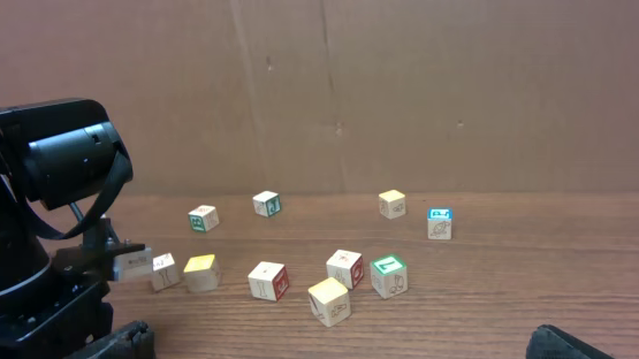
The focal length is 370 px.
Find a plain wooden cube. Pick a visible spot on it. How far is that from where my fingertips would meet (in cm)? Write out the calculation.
Where the fingertips would meet: pixel (349, 342), depth ≈ 9.5 cm
Plain wooden cube: pixel (328, 292), depth ≈ 36.3 cm
Ahead = object depth - fingertip depth = 36.3 - 9.5 = 26.8 cm
Right of the fingertips ≈ -2.1 cm
Down from the fingertips ≈ 5.0 cm
Total distance = sqrt(ahead^2 + right^2 + down^2) = sqrt(26.8^2 + (-2.1)^2 + 5.0^2) = 27.3 cm
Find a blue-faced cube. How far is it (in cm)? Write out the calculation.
Position in the image: (439, 214)
Opposite edges: (439, 208), (439, 238)
Size in pixels = 238 - 208 = 30 px
Real size ≈ 3.9 cm
Distance from the camera = focal length * real size / size in pixels = 370 * 3.9 / 30 = 48.1 cm
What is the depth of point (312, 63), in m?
0.580
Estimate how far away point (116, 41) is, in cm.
64.4
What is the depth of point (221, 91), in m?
0.633
